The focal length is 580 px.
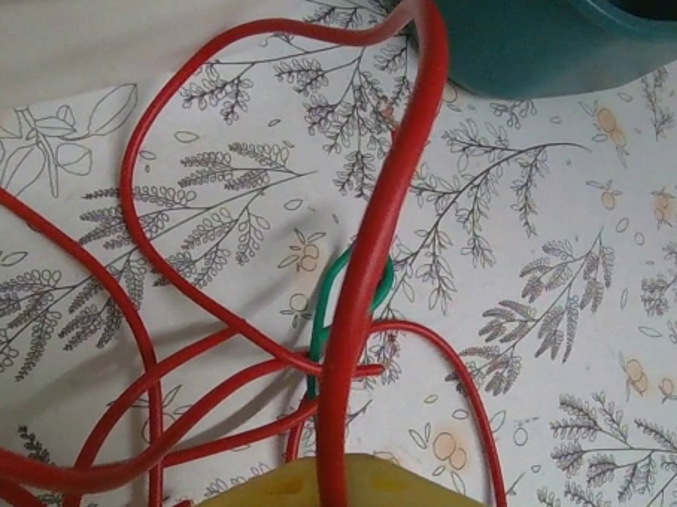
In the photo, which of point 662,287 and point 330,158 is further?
point 662,287

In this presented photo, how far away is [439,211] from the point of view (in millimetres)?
206

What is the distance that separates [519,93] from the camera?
0.22 metres

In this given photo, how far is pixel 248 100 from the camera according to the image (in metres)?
0.18

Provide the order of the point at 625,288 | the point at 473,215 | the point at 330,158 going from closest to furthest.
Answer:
the point at 330,158 → the point at 473,215 → the point at 625,288

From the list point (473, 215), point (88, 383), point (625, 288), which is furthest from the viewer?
point (625, 288)

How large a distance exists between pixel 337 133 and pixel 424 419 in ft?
0.32

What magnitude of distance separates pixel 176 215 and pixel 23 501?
0.08 metres

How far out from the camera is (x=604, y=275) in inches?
9.41

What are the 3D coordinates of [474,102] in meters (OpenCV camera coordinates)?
(0.054, -0.059, 0.231)

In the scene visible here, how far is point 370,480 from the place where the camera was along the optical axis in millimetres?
80

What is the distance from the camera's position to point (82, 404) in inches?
5.29

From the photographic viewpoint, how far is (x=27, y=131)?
14.7cm

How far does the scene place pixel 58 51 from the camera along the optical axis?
0.409 ft

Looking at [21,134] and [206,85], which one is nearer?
[21,134]

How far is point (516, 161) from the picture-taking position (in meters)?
0.23

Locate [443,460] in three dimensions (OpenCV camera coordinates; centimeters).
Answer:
(3.2, 6.4, 17.7)

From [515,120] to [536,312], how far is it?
8.0cm

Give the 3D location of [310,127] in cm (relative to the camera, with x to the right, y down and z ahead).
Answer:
(-0.9, -4.1, 19.0)

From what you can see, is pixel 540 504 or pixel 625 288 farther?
pixel 625 288

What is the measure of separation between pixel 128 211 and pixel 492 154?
0.14 meters

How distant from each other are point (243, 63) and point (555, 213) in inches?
5.30

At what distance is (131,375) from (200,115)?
0.255 ft
